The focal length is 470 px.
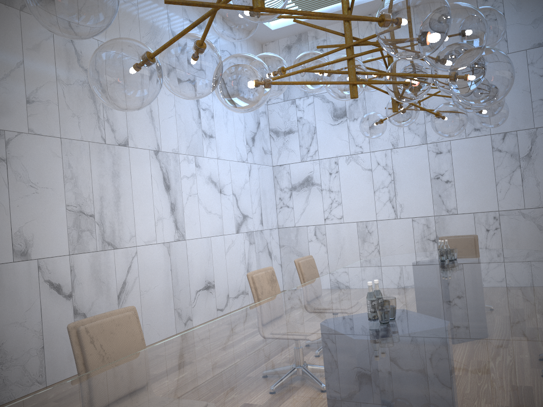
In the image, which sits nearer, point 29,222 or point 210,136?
point 29,222

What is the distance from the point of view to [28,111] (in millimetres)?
4696

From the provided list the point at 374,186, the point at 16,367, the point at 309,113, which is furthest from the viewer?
the point at 309,113

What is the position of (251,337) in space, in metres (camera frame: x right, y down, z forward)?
(-0.11, 0.70, 2.45)

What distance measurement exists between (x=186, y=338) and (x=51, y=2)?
1779 mm

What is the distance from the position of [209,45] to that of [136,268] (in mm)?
4328

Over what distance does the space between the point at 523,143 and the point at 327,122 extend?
3.32 metres

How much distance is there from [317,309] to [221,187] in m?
4.91

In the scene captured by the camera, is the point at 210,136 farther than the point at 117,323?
Yes

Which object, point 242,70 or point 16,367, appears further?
point 16,367

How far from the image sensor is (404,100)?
2.82 metres

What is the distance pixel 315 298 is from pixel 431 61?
197cm

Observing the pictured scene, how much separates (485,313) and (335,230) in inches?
250

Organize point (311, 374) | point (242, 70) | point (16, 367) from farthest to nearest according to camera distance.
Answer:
1. point (16, 367)
2. point (242, 70)
3. point (311, 374)

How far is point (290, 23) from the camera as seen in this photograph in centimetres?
871

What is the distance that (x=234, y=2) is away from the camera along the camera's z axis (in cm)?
220

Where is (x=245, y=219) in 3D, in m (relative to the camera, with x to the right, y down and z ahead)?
(-0.46, 0.29, 8.29)

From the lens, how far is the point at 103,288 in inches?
210

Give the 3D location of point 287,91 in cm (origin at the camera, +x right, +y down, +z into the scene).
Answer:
(31, -222, 930)

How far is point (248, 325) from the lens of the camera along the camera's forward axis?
2.75 metres

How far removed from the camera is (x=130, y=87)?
175 cm

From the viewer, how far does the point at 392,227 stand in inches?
331

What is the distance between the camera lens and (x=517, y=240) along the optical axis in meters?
7.49
